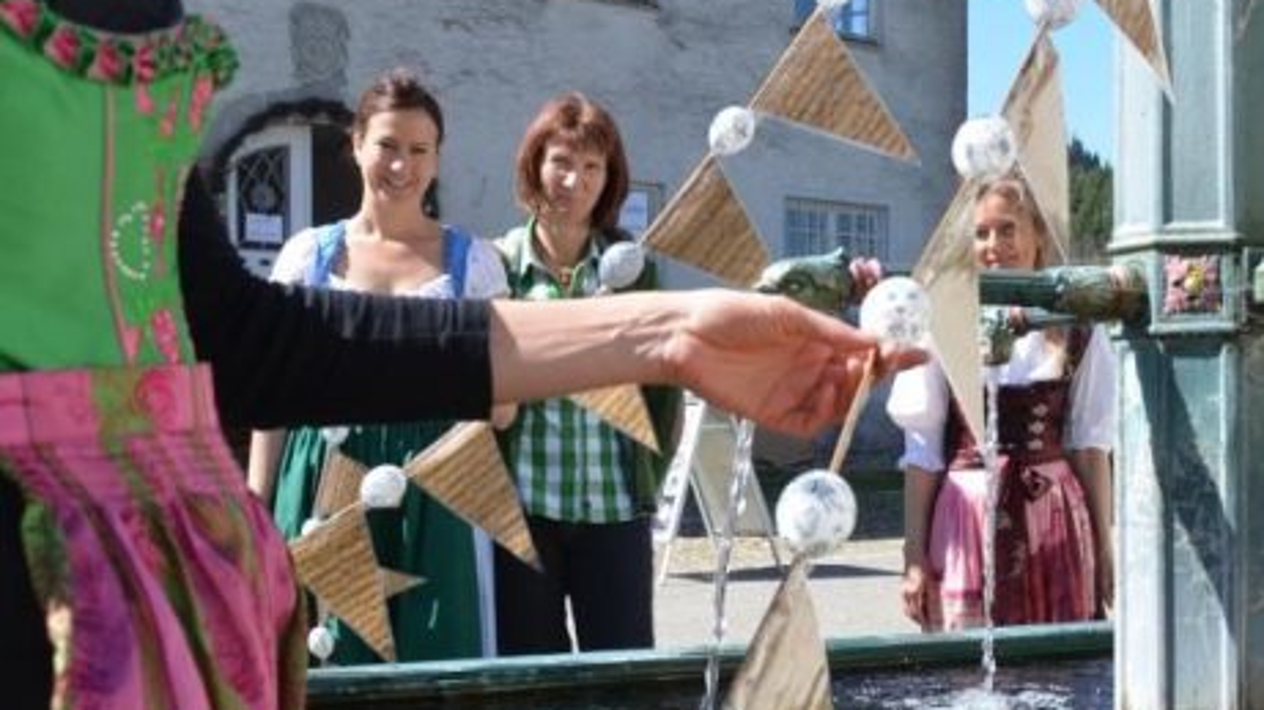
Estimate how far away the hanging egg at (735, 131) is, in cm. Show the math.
Opposite edges: (731, 105), (730, 157)
Physical span: about 7.2 cm
Span in the image = sqrt((731 - 730)^2 + (157 - 105)^2) = 52 px
Focal length: about 1990 px
Distance = focal length * physical span / span in the image = 1990 * 7.2 / 52 = 275.5 cm
